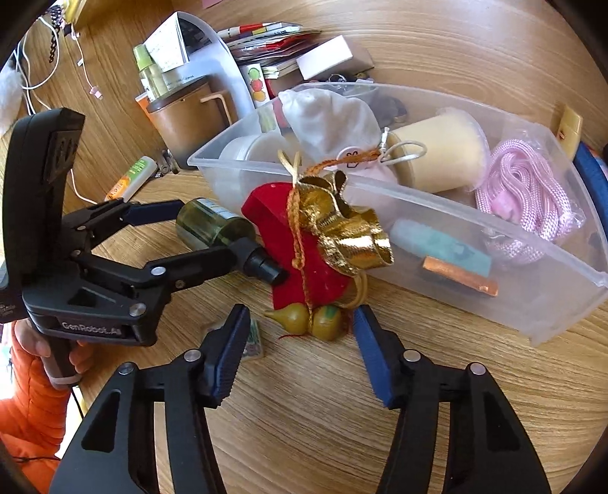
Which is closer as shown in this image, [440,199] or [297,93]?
[440,199]

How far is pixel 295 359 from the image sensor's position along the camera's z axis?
4.82 inches

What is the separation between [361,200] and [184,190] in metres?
0.249

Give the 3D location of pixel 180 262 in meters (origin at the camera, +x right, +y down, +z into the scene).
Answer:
(-0.063, 0.005, 0.112)

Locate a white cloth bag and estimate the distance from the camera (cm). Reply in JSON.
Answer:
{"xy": [331, 118], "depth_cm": 12.4}

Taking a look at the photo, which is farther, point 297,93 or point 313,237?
point 297,93

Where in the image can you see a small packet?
[253,338]

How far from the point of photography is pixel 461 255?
8.2 centimetres

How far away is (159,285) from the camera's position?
9.6 cm

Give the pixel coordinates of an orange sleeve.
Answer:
[30, 399]

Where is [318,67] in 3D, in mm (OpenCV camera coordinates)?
(22, -217, 213)

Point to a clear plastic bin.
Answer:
(532,304)

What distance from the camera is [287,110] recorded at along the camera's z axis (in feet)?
0.437

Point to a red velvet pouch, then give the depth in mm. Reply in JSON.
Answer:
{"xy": [307, 245], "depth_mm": 98}

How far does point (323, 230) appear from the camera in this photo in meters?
0.088

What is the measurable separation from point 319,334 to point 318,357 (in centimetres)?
1.4

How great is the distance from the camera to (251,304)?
0.150 meters

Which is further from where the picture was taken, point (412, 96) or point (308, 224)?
point (412, 96)

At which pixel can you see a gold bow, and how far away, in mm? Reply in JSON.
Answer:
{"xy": [350, 236], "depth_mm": 84}

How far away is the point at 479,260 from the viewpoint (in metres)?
0.077

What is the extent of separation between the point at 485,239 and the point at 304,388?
11.1 centimetres

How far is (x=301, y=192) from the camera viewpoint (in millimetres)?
89

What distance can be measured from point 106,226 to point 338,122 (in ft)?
0.589
